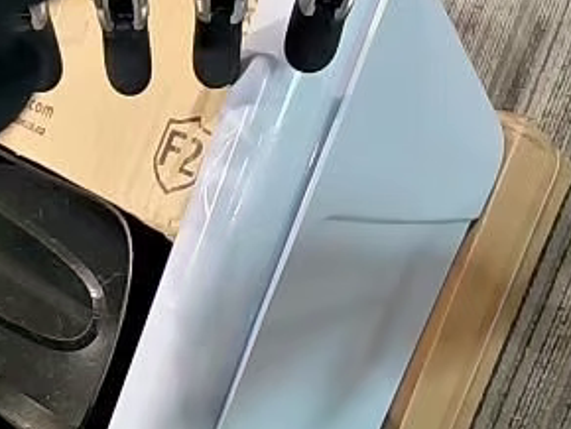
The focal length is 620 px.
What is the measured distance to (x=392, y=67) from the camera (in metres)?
0.202

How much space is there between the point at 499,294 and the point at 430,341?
102mm

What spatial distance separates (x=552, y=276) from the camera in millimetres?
561

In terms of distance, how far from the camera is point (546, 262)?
0.563 meters

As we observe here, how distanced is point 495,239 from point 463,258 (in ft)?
0.138

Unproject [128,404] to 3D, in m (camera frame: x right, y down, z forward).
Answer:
(-0.042, 0.051, 0.166)

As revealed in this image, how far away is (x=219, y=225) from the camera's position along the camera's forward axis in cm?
15.9

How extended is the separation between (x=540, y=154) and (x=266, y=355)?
33.5cm

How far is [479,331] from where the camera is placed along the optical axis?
1.623 feet

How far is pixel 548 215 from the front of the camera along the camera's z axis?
0.528 m

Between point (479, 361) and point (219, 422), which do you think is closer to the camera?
point (219, 422)

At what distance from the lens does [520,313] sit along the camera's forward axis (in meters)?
0.568

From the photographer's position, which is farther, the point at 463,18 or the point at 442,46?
the point at 463,18

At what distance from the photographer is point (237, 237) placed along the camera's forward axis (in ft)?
0.524

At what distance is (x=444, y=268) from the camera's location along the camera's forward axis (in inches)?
15.20

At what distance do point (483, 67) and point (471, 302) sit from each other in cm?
24.1

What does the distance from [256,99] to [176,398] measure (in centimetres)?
8.1

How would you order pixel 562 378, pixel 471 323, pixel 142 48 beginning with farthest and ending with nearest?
pixel 562 378, pixel 471 323, pixel 142 48

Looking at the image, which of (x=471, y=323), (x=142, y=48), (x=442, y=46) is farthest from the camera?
(x=471, y=323)

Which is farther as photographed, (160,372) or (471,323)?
(471,323)

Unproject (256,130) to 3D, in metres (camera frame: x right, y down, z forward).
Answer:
(-0.007, -0.022, 0.159)

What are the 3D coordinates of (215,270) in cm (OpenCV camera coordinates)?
(-1.8, 1.4, 16.0)

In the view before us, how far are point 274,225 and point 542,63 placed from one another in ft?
1.575
